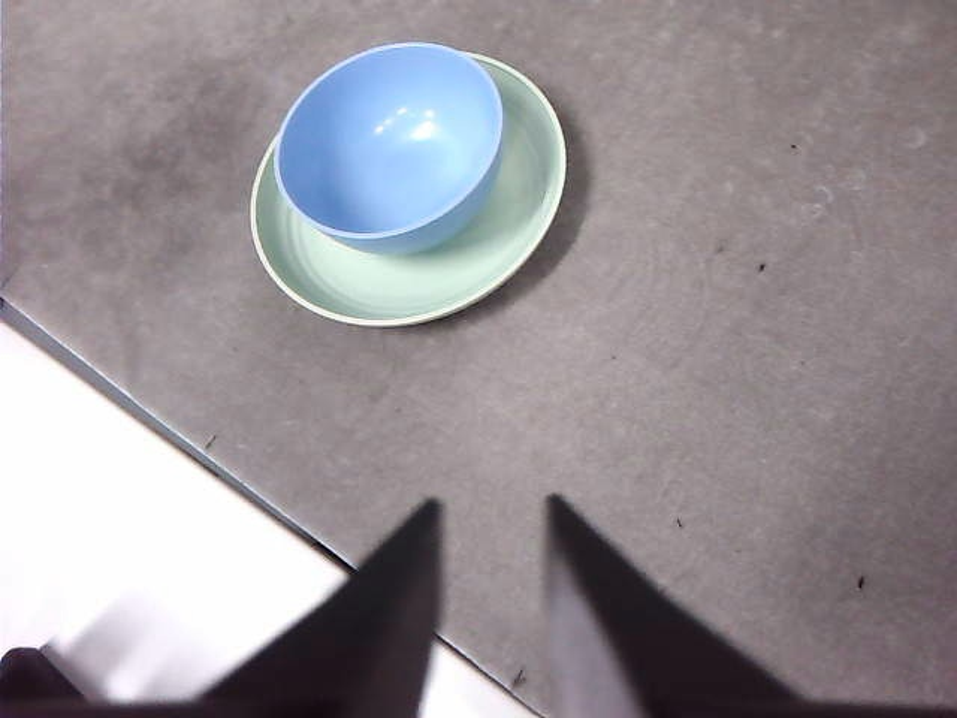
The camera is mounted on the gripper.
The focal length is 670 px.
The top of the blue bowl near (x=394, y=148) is 0.060 m above the table.
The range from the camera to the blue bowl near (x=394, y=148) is 0.435 m.
